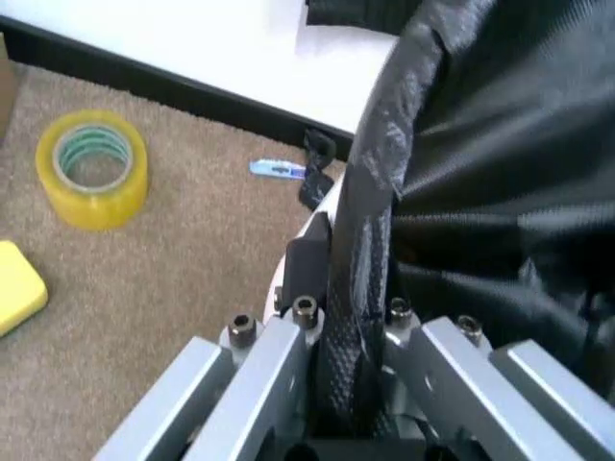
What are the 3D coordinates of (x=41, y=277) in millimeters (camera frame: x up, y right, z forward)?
(-39, -309, 359)

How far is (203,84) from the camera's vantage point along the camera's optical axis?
1.623 feet

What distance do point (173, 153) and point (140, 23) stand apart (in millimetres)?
139

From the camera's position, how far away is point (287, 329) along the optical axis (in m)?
0.084

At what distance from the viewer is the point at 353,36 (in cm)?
45.2

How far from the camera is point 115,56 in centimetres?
45.4

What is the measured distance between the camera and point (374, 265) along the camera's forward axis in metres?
0.090

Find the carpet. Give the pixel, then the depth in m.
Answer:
[174,250], 0.430 m

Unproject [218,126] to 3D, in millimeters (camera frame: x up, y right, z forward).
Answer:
(137, -151, 535)

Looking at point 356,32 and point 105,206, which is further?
point 356,32

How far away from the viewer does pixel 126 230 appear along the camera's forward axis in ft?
1.362

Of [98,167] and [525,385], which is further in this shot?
[98,167]

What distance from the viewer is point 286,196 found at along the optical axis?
0.538 metres

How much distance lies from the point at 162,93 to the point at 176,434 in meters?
0.515

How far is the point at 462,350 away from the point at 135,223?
0.443m

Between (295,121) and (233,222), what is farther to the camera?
(295,121)

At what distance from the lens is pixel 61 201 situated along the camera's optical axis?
368mm

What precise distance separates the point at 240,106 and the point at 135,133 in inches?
6.56
